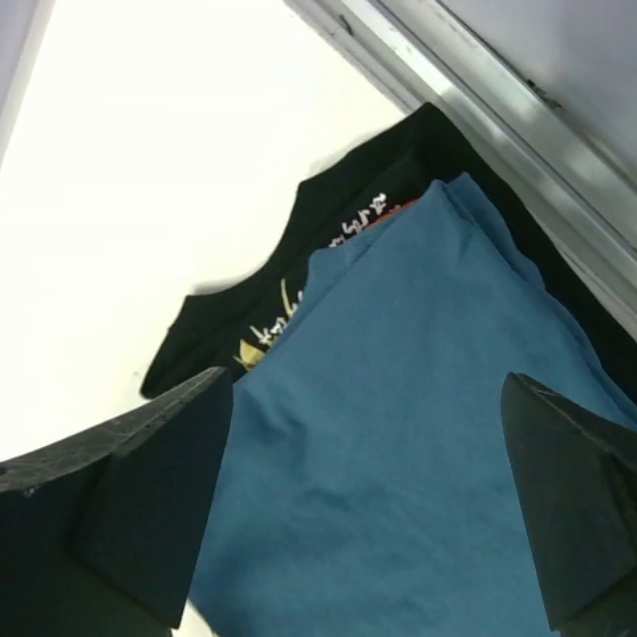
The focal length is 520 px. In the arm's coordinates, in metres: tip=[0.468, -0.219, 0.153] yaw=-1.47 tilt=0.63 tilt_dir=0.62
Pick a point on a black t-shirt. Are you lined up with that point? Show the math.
Black t-shirt: at (226, 328)
Spot straight below the gripper: (437, 298)
Gap right in the picture ≈ -0.145 m
Gap up in the picture ≈ -0.048 m
Picture right, in the arm's axes = (cos(yaw), sin(yaw)) = (cos(-1.47), sin(-1.47)) = (0.101, -0.995)
Picture up, in the arm's axes = (-sin(yaw), cos(yaw)) = (0.995, 0.101)
Move = gap right × picture right + gap up × picture up = -0.145 × (0.101, -0.995) + (-0.048) × (0.995, 0.101) = (-0.062, 0.139) m
Target = tip + move = (0.468, -0.219) + (-0.062, 0.139) = (0.406, -0.080) m
Length of the move = √((-0.062)² + 0.139²) = 0.152 m
Lined up (within 0.02 m)? 0.152 ≥ 0.02, so no
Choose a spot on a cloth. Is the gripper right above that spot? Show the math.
Cloth: at (365, 514)
Spot straight below the gripper: (437, 298)
Gap right in the picture ≈ -0.036 m
Gap up in the picture ≈ -0.129 m
Picture right, in the arm's axes = (cos(yaw), sin(yaw)) = (cos(-1.47), sin(-1.47)) = (0.101, -0.995)
Picture up, in the arm's axes = (-sin(yaw), cos(yaw)) = (0.995, 0.101)
Move = gap right × picture right + gap up × picture up = -0.036 × (0.101, -0.995) + (-0.129) × (0.995, 0.101) = (-0.132, 0.023) m
Target = tip + move = (0.468, -0.219) + (-0.132, 0.023) = (0.336, -0.196) m
Length of the move = √((-0.132)² + 0.023²) = 0.134 m
Lined up (within 0.02 m)? 0.134 ≥ 0.02, so no
